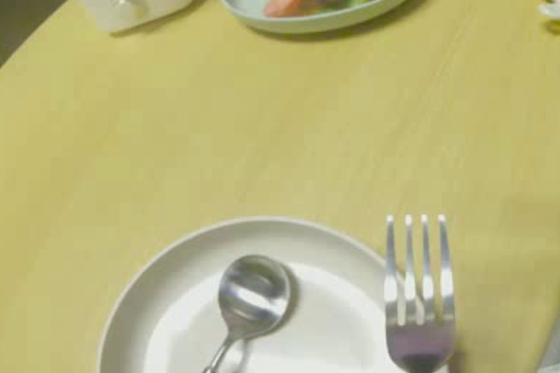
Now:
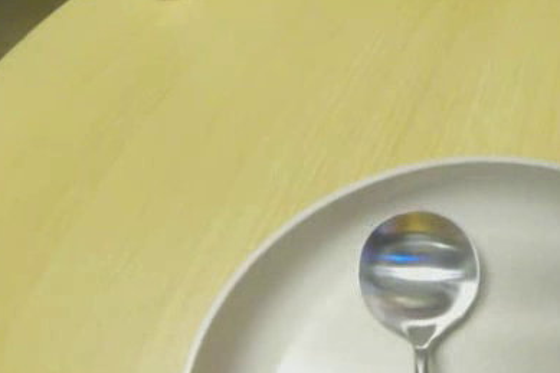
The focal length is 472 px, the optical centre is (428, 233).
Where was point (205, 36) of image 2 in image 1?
[136, 82]
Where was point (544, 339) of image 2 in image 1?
[313, 343]
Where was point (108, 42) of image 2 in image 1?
[68, 78]
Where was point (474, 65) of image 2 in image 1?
[320, 118]
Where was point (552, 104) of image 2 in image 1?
[370, 155]
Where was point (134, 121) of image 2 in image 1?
[84, 160]
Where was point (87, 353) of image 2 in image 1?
[56, 334]
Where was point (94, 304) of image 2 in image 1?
[60, 301]
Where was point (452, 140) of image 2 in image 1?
[287, 188]
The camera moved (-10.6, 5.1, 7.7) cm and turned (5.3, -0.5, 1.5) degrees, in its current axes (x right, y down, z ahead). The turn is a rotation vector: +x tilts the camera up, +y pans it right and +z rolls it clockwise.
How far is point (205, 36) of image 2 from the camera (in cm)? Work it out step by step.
Same point in image 1: (136, 82)
Lens distortion: too large to triangulate
Depth ≈ 30.7 cm
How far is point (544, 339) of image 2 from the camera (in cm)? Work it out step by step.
Same point in image 1: (313, 343)
Lens distortion: too large to triangulate
Depth ≈ 17.4 cm
